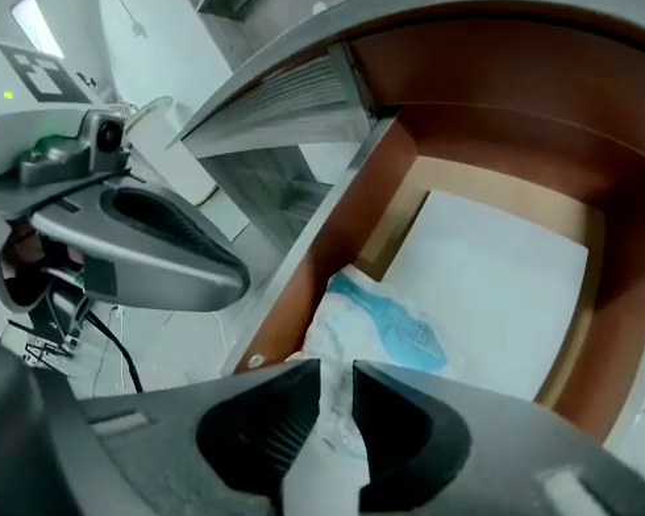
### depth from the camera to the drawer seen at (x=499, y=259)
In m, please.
around 0.095 m

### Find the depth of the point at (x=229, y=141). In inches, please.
around 11.6 in

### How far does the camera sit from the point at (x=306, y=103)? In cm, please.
around 14.5 cm

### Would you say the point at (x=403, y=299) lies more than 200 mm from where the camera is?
nope

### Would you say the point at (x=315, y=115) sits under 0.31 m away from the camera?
yep

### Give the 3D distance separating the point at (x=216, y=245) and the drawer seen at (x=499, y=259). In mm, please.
around 165 mm

